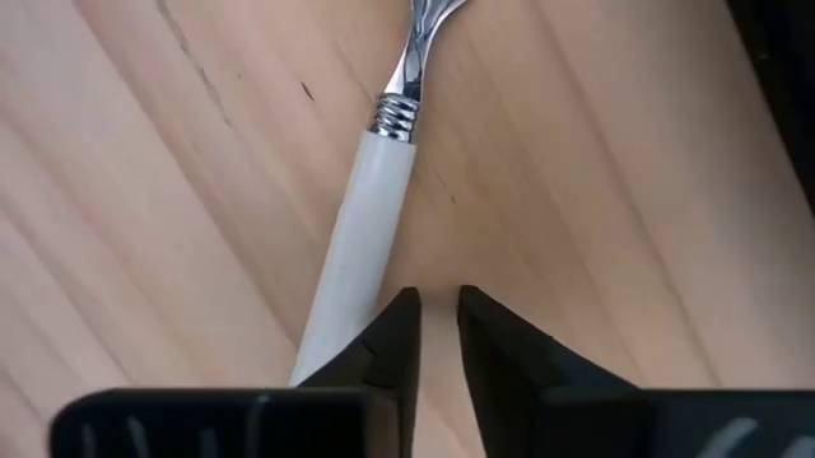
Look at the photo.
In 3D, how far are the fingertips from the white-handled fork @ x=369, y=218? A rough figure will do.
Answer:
1 in
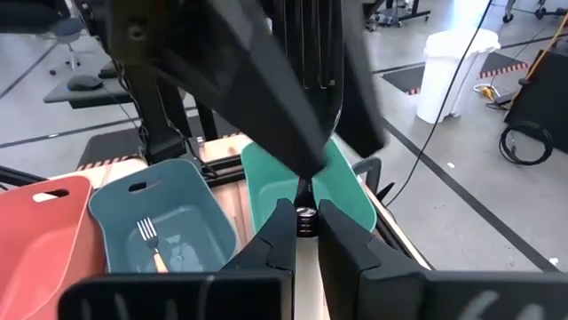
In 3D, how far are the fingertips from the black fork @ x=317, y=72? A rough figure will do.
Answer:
2 in
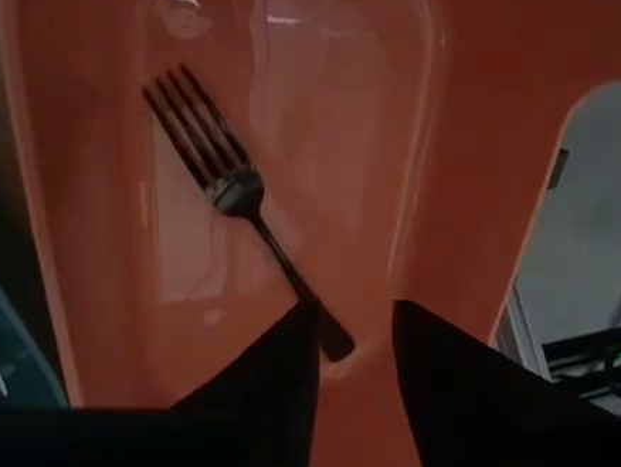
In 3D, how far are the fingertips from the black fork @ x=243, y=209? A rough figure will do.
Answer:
6 in
